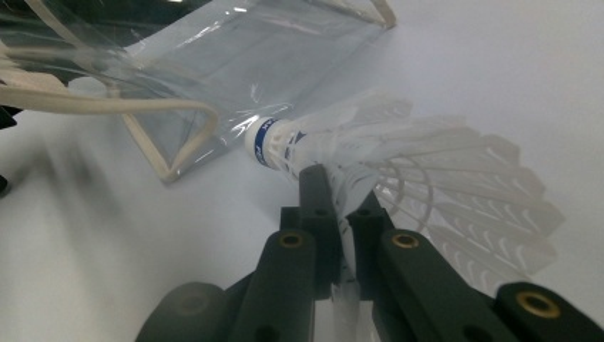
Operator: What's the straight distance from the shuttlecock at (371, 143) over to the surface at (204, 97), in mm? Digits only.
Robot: 198
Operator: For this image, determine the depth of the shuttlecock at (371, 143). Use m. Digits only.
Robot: 0.15
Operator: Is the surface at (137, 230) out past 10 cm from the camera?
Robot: Yes
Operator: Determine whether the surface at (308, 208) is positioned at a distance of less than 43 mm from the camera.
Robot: No
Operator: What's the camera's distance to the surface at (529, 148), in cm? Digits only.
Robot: 18
